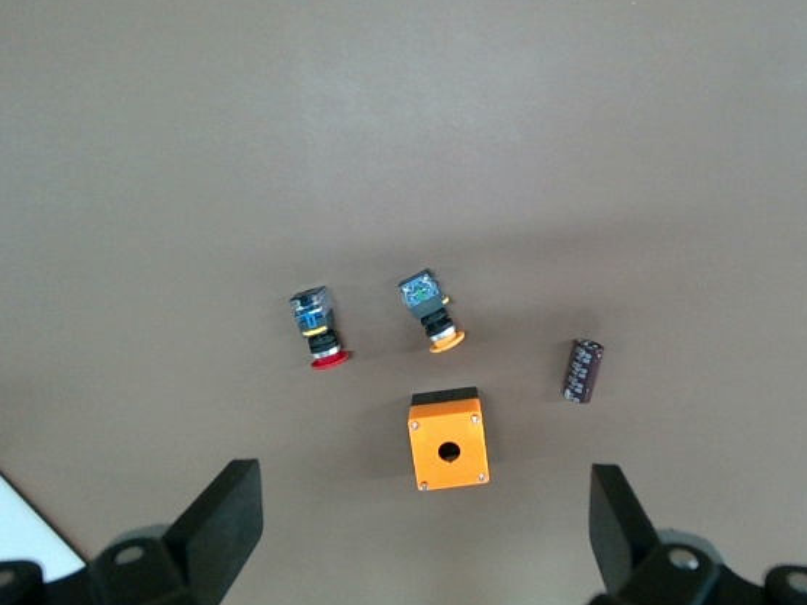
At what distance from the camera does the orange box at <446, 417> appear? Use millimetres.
544

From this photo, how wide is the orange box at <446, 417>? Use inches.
2.8

